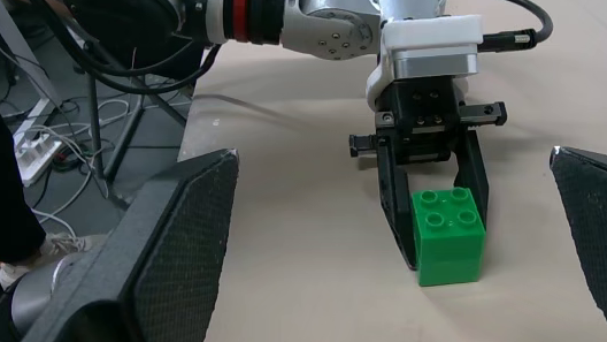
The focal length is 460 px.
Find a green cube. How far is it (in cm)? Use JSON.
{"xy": [447, 226], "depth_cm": 21.2}
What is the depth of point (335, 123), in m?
0.340
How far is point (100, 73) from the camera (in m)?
0.335
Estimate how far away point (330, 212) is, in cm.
27.4
